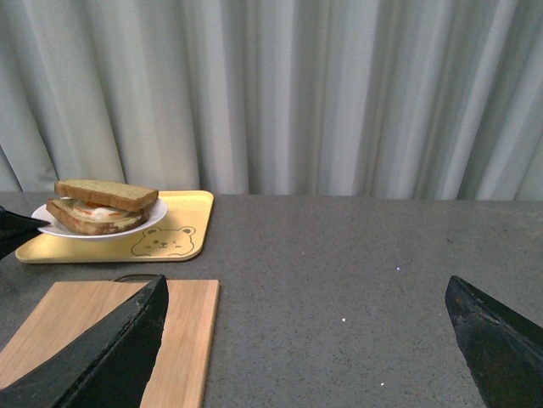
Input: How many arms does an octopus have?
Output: Eight arms
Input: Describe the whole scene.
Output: A dark grey tabletop stands in front of a pale grey curtain. On the left, a sandwich rests on a white plate on a yellow tray with an animal face on it, and a light wooden board lies closer to the camera. Two dark gripper fingers reach in from the lower edges, and the right side of the table is empty.
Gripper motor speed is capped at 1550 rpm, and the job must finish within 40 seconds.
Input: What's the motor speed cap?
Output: The motor speed is capped at 1550 rpm.
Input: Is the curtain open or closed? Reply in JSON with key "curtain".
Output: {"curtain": "closed"}
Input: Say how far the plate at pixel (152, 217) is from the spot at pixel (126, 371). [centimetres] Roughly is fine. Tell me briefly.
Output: About 51 centimetres, straight-line.
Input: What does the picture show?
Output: A sandwich on a white plate sits on a yellow tray, with a wooden board nearby on a dark grey table.
